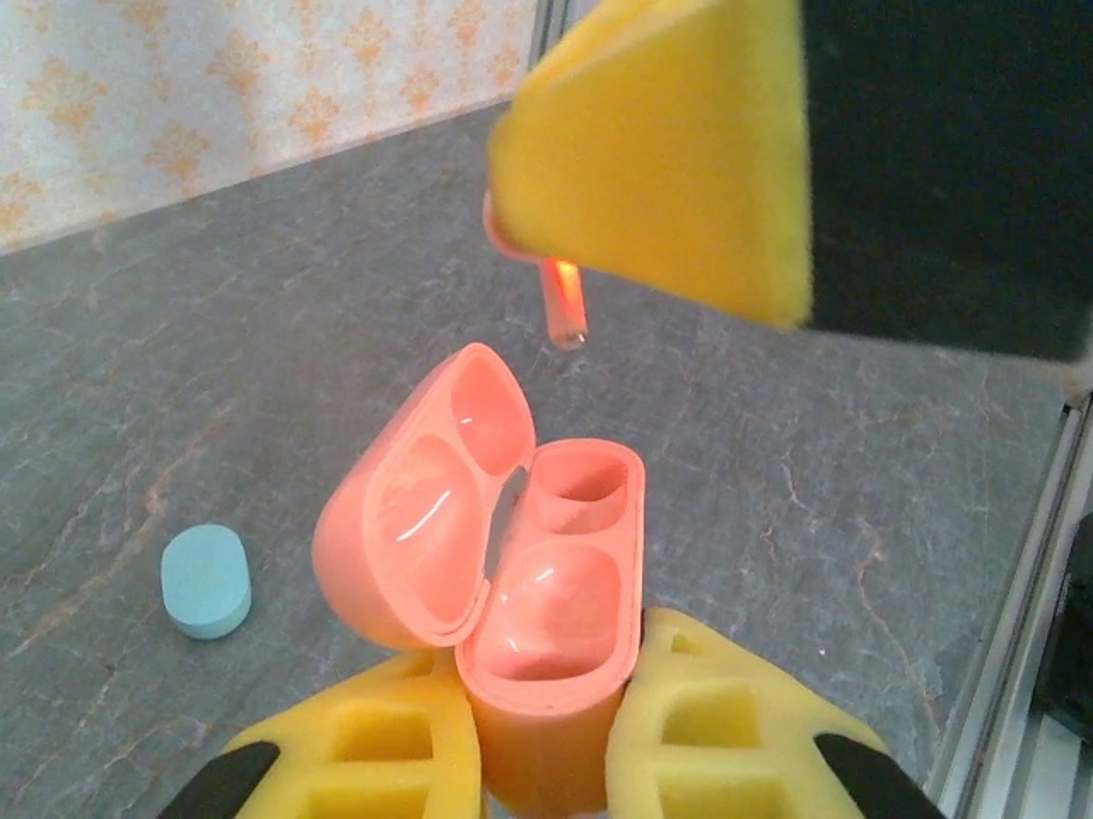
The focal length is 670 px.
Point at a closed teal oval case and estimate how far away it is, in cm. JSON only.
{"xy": [207, 582], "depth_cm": 34.3}
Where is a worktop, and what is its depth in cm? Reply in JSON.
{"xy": [820, 487], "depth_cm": 49.5}
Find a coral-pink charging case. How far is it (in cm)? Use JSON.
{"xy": [543, 640], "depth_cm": 8.1}
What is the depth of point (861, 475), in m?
0.510
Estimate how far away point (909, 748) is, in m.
0.373
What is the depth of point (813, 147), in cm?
5.8
